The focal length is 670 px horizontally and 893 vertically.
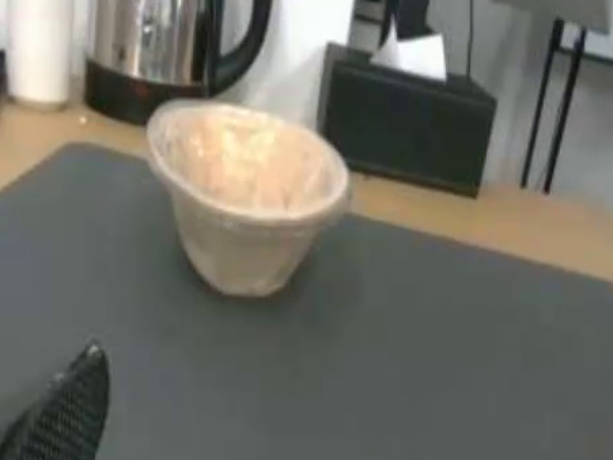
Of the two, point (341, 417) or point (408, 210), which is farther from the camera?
point (408, 210)

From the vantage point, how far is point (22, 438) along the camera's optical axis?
91 millimetres

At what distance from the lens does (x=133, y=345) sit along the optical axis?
0.385 metres

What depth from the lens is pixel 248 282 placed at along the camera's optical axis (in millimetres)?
450

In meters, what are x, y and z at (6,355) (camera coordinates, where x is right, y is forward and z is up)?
(-0.158, 0.352, -0.050)

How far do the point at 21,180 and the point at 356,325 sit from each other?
0.299 m

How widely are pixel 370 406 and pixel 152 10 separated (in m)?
0.480

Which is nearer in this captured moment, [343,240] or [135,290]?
[135,290]

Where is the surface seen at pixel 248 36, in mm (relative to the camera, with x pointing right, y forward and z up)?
(-69, 817, 174)

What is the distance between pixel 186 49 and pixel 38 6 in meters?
0.157

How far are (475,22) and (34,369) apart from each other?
275.5 centimetres

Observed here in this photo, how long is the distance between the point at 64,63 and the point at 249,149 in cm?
27.8

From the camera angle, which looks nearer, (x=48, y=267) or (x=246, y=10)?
(x=48, y=267)

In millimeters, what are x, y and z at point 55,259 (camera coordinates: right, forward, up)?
(-170, 454, -16)

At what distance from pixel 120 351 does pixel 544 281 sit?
1.352 ft

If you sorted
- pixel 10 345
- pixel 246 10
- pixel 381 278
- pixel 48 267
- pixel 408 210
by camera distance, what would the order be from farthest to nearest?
1. pixel 246 10
2. pixel 408 210
3. pixel 381 278
4. pixel 48 267
5. pixel 10 345

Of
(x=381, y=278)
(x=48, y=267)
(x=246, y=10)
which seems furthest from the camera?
(x=246, y=10)

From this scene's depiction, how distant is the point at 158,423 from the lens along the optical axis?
12.99 inches

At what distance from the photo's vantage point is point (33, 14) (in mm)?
701

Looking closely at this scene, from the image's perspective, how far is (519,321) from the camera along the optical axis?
1.742ft

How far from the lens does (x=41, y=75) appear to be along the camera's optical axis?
0.721m

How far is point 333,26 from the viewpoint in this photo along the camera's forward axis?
34.36 inches

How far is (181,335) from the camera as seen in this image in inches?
15.93
